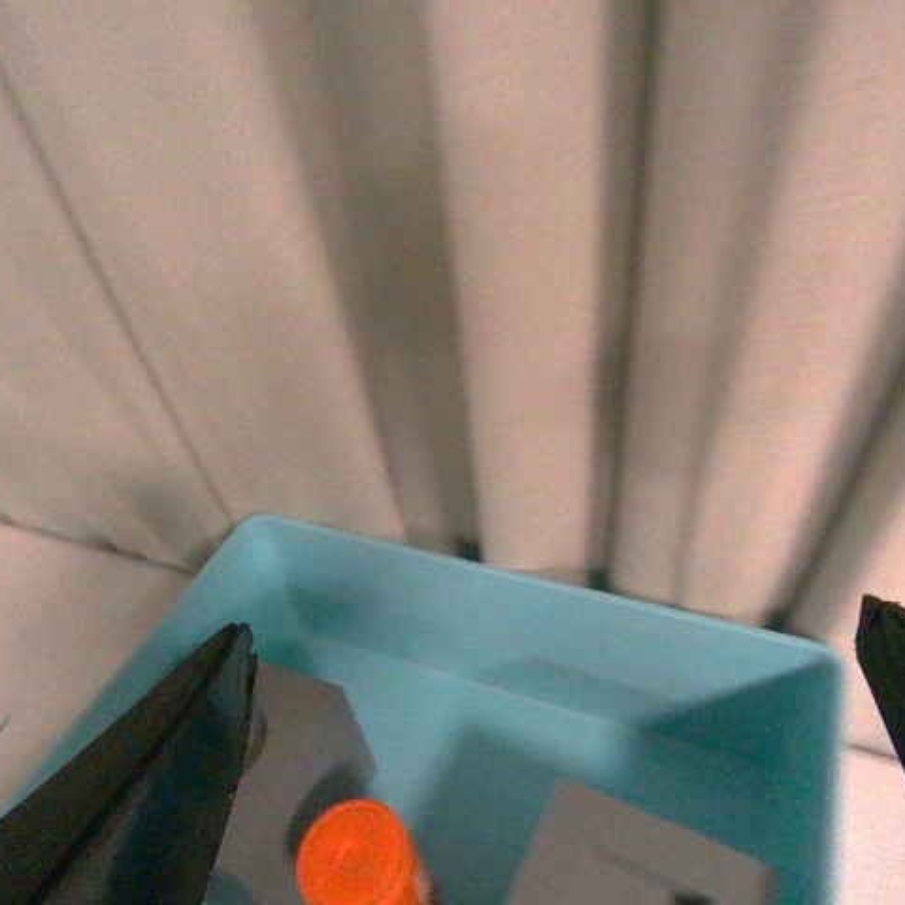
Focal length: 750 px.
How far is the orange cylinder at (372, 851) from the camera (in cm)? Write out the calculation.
True size ≈ 4.7 cm
Endpoints: (298, 851), (415, 851)
Size in the image = 415 − 298 = 117 px
Distance from the camera = focal length × true size / size in the image = 750 × 4.7 / 117 = 30.1 cm
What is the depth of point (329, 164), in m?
0.27
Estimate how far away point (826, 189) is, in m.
0.20
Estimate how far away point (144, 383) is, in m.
0.37
